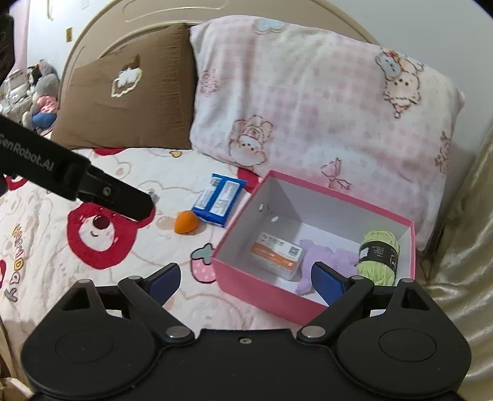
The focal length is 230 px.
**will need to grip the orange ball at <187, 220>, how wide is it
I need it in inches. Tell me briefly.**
About 1.9 in.

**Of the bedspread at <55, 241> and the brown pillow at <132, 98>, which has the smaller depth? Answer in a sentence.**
Pretty sure it's the bedspread.

